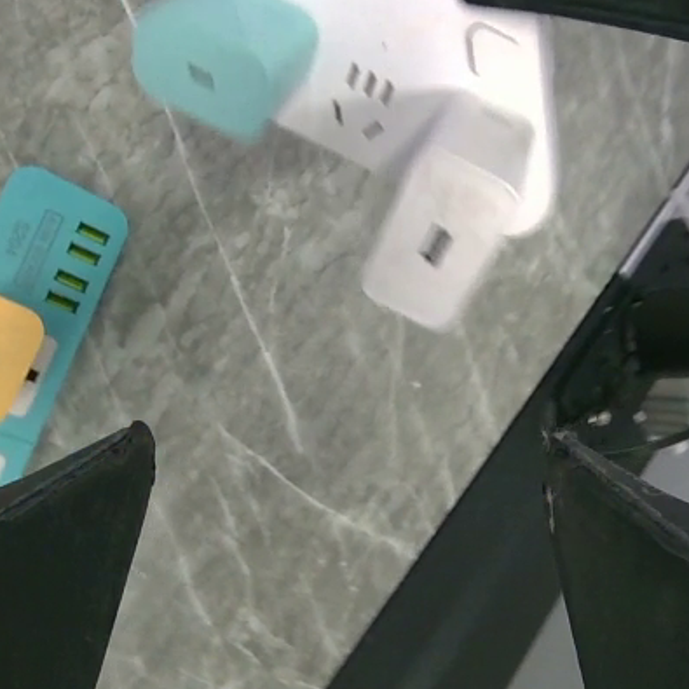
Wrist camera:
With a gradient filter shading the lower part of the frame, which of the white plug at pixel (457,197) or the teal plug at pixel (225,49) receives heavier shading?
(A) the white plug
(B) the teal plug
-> (A)
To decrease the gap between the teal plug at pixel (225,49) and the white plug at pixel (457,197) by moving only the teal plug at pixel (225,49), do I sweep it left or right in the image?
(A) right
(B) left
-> (A)
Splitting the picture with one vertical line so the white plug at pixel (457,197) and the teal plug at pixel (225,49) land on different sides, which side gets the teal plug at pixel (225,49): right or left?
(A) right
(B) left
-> (B)
